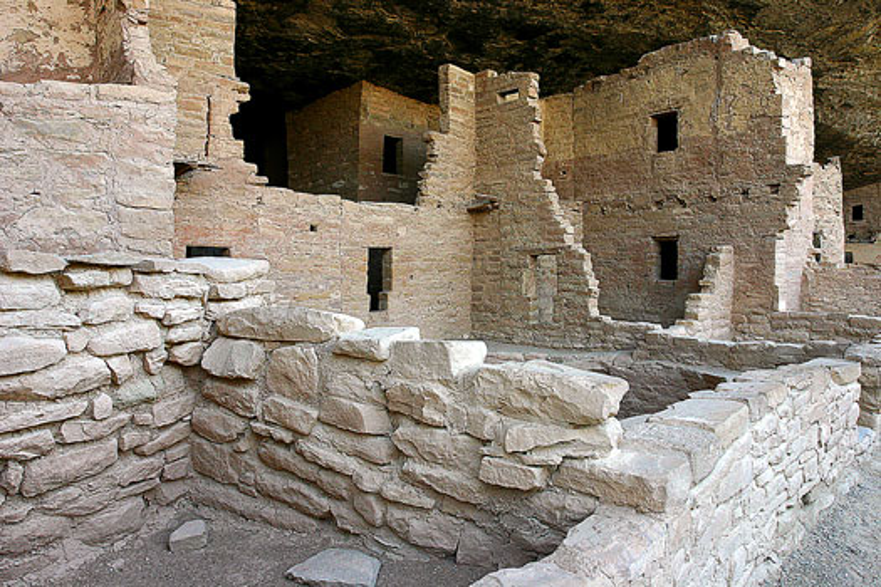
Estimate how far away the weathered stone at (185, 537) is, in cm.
296.5
